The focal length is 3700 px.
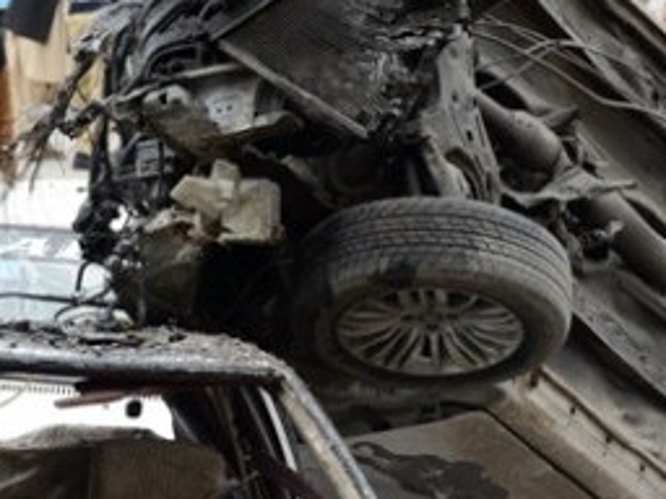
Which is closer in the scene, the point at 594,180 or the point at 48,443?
the point at 48,443

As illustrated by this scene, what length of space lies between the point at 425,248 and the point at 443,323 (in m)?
0.24

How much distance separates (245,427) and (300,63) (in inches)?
43.6

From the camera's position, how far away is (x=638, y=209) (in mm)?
10254

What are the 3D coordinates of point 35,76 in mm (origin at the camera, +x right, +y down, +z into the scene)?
(-1888, -1097, 23617)

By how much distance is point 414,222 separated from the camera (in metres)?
8.61

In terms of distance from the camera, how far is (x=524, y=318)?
8.71 meters

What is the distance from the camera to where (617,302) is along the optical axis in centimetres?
998

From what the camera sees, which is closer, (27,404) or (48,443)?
(48,443)

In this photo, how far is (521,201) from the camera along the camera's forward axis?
31.5 ft

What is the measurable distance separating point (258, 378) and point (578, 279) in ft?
7.73

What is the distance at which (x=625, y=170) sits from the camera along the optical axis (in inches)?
412

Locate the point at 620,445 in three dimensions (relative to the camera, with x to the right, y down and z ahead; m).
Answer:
(0.72, 0.50, 9.30)

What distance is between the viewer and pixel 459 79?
925 centimetres

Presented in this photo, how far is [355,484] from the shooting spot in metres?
7.52

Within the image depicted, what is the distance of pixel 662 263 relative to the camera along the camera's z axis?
9.97 metres

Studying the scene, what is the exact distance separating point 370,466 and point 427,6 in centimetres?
115

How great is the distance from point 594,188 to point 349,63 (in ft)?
4.81

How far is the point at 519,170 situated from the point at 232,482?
2.22 m

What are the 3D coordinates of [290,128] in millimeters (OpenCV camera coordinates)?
(-99, -280, 8599)
